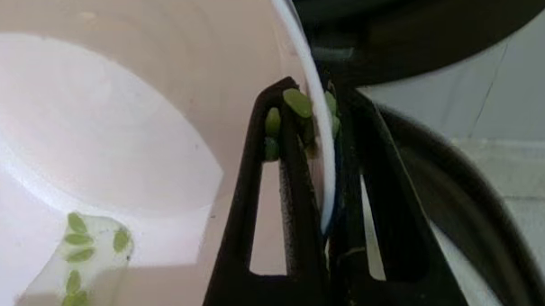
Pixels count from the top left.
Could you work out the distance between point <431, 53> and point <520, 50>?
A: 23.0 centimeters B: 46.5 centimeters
A

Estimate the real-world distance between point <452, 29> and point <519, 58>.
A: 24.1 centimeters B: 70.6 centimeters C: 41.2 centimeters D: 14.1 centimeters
A

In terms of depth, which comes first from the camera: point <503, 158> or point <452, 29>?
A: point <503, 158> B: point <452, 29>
B

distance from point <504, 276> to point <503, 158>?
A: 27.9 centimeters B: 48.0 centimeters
A

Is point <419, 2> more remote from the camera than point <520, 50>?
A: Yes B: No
B

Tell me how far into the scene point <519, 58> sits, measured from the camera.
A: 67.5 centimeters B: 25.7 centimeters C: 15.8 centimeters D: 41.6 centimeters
D

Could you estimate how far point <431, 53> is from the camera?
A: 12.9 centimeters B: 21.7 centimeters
B

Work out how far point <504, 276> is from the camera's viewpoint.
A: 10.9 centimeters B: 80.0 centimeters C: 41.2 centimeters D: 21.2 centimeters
D

